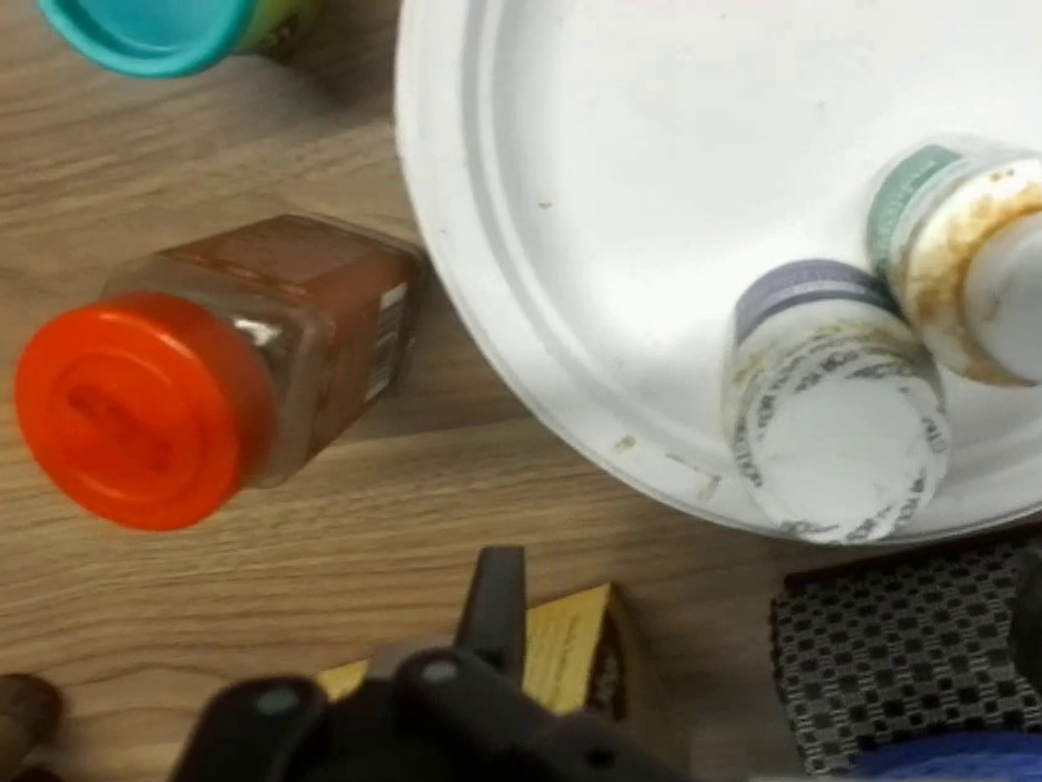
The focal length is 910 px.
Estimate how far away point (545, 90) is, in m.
0.232
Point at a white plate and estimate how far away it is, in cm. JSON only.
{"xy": [649, 141], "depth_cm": 23.3}
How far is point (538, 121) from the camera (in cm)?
23.5
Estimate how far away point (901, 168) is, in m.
0.205
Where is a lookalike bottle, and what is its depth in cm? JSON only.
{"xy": [194, 381], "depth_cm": 16.0}
